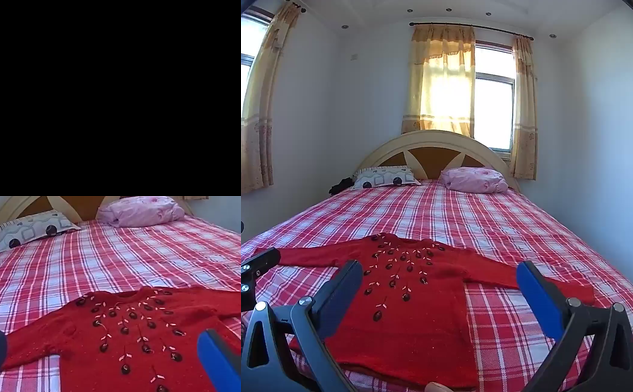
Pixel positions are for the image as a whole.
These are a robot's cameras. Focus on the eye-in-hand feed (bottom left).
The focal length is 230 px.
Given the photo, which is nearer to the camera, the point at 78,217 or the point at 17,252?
the point at 17,252

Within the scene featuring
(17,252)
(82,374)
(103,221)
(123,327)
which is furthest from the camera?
(103,221)

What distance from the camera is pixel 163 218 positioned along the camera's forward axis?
4.777 ft

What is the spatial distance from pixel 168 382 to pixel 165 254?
2.124 feet

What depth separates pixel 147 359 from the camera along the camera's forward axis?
41.1 centimetres

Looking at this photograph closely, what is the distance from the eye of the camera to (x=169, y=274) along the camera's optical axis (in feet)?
2.461

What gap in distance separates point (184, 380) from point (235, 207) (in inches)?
81.24

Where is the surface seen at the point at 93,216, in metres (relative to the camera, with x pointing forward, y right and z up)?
(1.762, -0.217, 0.623)

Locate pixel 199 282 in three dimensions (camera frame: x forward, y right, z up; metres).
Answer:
(0.672, 0.243, 0.030)

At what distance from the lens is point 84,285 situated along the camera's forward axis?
717 millimetres

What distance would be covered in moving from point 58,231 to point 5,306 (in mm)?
897

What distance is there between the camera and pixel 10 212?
1.608m

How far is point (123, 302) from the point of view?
1.978ft

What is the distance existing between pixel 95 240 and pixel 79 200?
0.687m

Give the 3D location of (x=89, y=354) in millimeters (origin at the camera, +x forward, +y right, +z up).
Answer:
(435, -60, -120)

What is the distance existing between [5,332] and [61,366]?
21.0 centimetres

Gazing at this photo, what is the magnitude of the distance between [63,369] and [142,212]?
49.03 inches

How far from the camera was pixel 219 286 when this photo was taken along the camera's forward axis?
2.094ft

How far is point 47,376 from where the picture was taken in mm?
392

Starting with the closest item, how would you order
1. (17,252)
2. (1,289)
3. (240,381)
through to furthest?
(240,381) → (1,289) → (17,252)

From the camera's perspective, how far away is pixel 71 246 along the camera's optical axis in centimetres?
113.7

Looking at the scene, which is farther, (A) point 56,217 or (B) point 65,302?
(A) point 56,217
